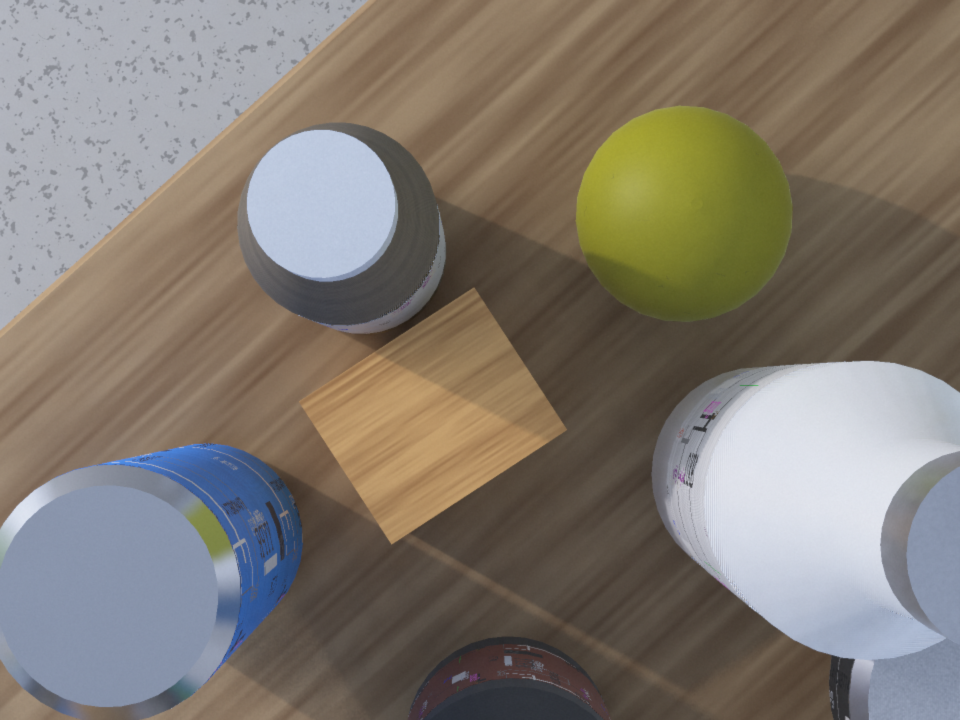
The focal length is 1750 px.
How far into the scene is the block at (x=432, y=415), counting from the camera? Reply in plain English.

From where the picture was taken, the block at (x=432, y=415) is about 441 millimetres away.

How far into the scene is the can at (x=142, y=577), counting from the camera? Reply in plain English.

From where the picture was taken, the can at (x=142, y=577) is about 355 millimetres away.

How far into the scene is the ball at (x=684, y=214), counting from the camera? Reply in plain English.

From where the picture was taken, the ball at (x=684, y=214) is about 434 millimetres away.

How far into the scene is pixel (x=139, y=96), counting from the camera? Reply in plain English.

From where the picture was taken, pixel (x=139, y=96) is about 1290 millimetres away.

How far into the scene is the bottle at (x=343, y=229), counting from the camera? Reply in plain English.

From where the picture was taken, the bottle at (x=343, y=229) is about 354 millimetres away.

